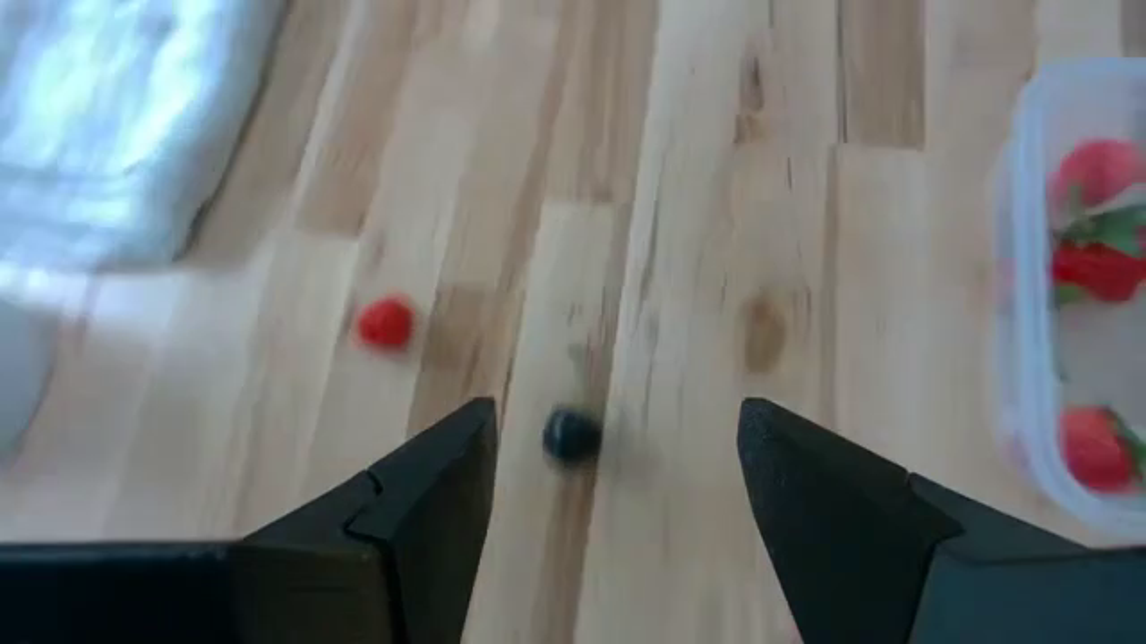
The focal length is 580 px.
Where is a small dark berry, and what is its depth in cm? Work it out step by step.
Location: (572, 435)
Edge pixels: (542, 434), (601, 441)
Size in the image = √((601 - 542)² + (441 - 434)²) = 59 px
Physical size ≈ 2.5 cm
Depth = focal length · physical size / size in the image = 580 · 2.5 / 59 = 24.6 cm
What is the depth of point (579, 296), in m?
0.27
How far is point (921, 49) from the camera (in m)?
0.29
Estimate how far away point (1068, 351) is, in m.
0.24
